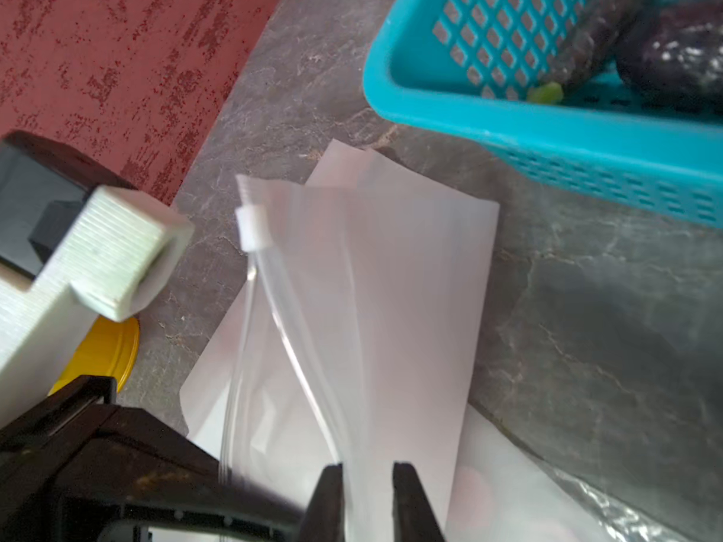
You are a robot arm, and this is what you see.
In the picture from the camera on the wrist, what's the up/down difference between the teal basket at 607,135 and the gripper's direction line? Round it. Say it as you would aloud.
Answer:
up: seven centimetres
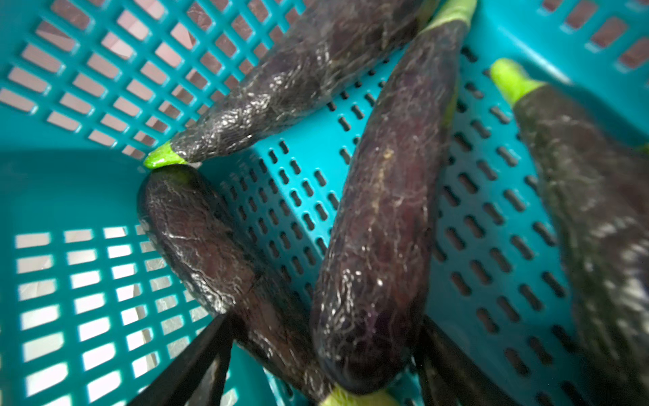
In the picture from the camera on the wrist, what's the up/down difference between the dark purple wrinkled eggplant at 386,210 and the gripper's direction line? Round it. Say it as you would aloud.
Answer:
up: five centimetres
